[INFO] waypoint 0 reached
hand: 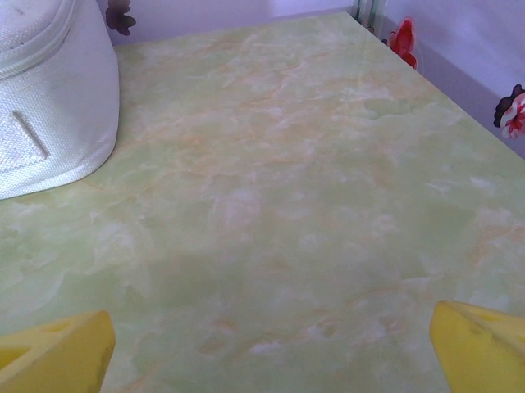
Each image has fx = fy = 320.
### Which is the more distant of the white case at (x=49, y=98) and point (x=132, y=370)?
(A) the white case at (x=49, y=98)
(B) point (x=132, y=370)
A

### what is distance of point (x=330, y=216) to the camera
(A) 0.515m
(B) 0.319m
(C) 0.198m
C

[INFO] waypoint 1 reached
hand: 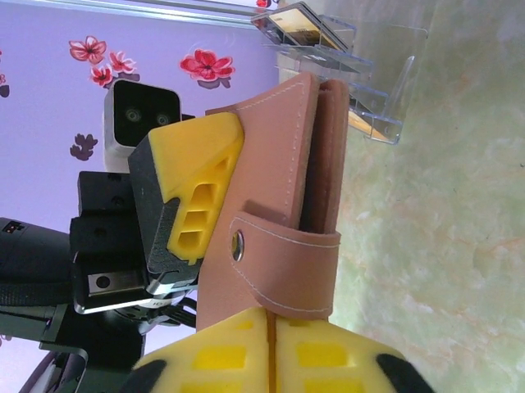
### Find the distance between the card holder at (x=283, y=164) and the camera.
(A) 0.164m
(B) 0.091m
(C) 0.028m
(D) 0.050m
B

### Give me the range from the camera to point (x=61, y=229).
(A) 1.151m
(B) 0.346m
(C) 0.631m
C

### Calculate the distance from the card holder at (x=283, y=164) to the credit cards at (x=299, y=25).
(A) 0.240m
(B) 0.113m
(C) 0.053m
A

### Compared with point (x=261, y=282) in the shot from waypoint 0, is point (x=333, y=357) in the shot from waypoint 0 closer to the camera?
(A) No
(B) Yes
B

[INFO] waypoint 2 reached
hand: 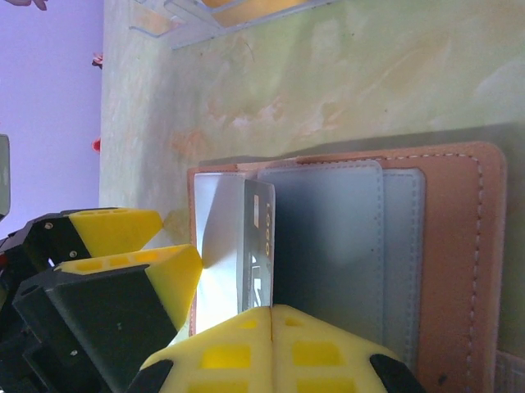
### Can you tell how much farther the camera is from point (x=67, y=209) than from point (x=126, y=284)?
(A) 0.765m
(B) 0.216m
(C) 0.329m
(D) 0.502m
D

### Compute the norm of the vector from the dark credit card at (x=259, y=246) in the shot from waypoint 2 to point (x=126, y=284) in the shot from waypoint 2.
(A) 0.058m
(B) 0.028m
A

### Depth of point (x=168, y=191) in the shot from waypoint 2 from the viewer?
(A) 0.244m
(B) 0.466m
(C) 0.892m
A

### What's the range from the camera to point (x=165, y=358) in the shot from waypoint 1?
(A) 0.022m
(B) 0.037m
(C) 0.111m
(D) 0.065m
D

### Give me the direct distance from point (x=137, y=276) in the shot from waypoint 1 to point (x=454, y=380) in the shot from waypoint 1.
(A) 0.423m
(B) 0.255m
B

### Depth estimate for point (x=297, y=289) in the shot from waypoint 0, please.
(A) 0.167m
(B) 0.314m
A

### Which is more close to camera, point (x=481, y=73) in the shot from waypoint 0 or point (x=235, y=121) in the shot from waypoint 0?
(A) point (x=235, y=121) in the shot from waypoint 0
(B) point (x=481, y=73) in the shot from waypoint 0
A

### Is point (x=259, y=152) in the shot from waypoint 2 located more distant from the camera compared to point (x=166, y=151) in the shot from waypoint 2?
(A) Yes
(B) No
B

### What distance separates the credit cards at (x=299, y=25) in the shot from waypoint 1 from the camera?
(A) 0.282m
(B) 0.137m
A

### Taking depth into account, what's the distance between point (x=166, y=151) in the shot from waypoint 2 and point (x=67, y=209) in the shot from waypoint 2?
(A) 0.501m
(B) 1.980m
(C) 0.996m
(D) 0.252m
A

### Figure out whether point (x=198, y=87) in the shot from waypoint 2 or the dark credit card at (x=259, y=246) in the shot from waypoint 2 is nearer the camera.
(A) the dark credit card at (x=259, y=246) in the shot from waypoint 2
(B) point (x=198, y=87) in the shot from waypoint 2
A

